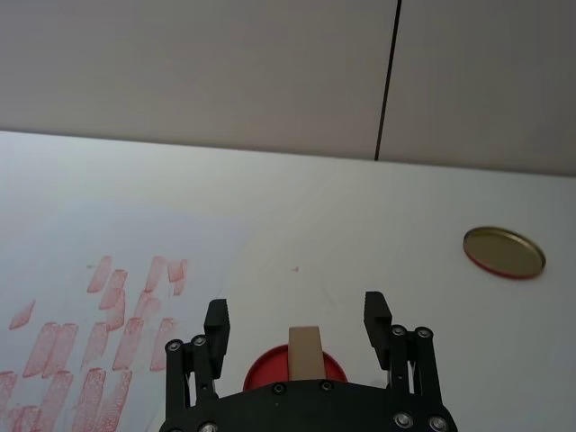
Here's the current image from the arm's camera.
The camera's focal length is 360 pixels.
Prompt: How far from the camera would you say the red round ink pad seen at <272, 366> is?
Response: 23.2 centimetres

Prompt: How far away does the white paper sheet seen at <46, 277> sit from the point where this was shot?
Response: 29.6 centimetres

